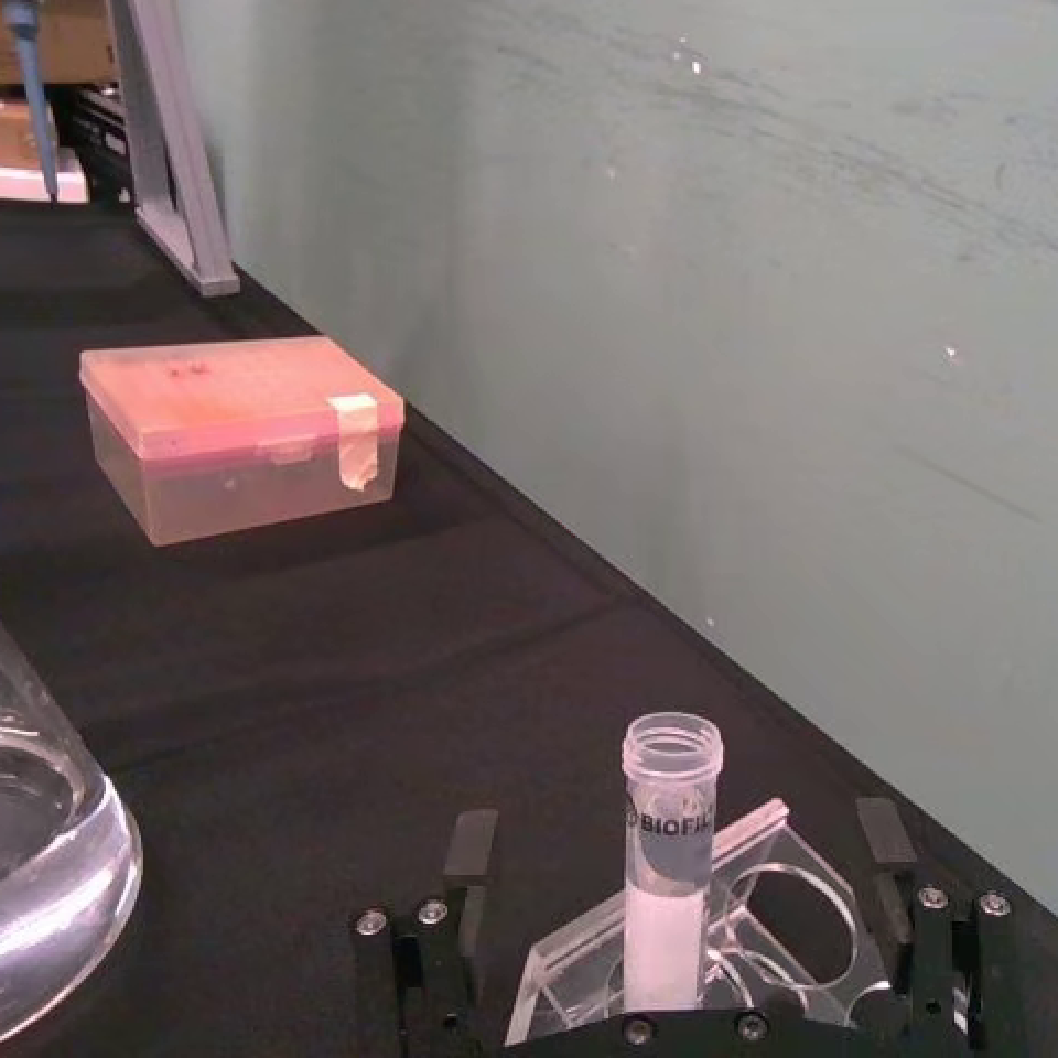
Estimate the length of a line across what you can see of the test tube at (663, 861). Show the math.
Actual span ~ 1.5 cm
Edges: (627, 861), (710, 861)
Apparent span = 710 - 627 = 83 px
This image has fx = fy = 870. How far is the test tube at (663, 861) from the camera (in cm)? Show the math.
Distance from the camera = focal length * actual span / apparent span = 870 * 1.5 / 83 = 15.7 cm
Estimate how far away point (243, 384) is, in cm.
38.6
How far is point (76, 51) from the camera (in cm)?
137.3
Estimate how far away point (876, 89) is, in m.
0.634
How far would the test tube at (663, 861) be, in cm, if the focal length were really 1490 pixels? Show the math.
Distance from the camera = focal length * actual span / apparent span = 1490 * 1.5 / 83 = 26.9 cm
